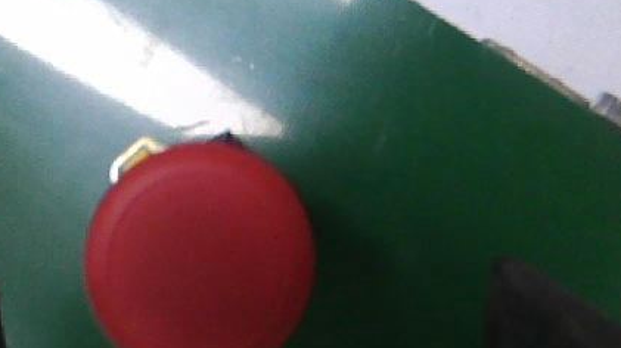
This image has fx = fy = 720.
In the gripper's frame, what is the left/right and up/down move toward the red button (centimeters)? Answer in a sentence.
The planar move that aligns the end effector with the red button is 0.9 centimeters to the left and 1.2 centimeters up.

